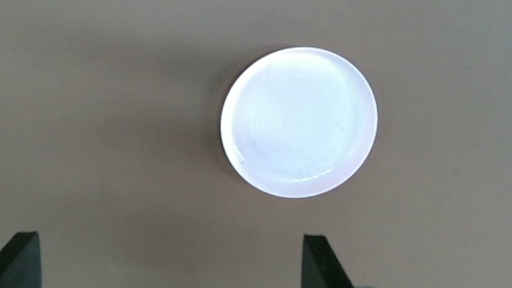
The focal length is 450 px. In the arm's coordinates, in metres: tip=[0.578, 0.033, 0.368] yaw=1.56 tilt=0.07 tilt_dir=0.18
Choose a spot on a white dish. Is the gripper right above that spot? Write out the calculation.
White dish: pixel (298, 122)
Where the gripper would land: (188, 75)
Error right in the image ≈ 0.132 m
Error up in the image ≈ -0.058 m
Image right, in the arm's axes = (cos(yaw), sin(yaw)) = (cos(1.56), sin(1.56)) = (0.011, 1.000)
Image up, in the arm's axes = (-sin(yaw), cos(yaw)) = (-1.000, 0.011)
Move = error right · image right + error up · image up = 0.132 · (0.011, 1.000) + (-0.058) · (-1.000, 0.011) = (0.059, 0.131) m
New position = tip + move = (0.578, 0.033) + (0.059, 0.131) = (0.637, 0.164) m
Distance to move = √(0.059² + 0.131²) = 0.144 m
Lined up (within 0.02 m)? 0.144 ≥ 0.02, so no
